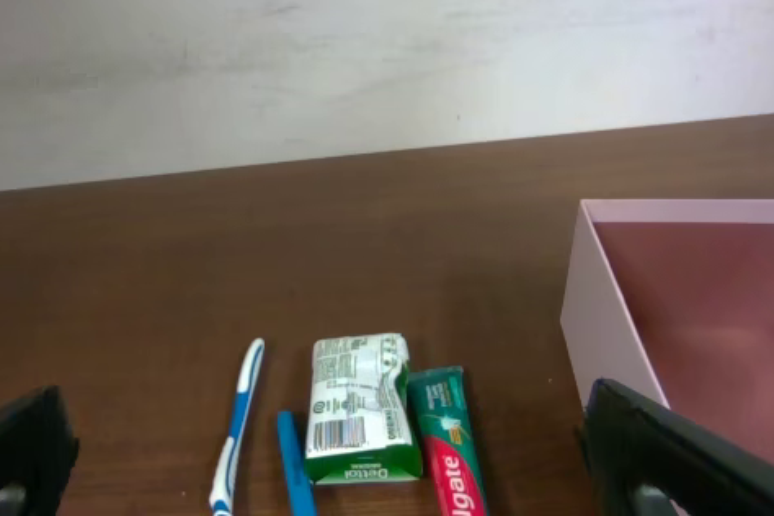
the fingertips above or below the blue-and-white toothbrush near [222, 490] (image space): Above.
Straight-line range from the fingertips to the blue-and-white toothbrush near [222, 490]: 19.5 cm.
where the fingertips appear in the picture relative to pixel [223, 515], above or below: Above.
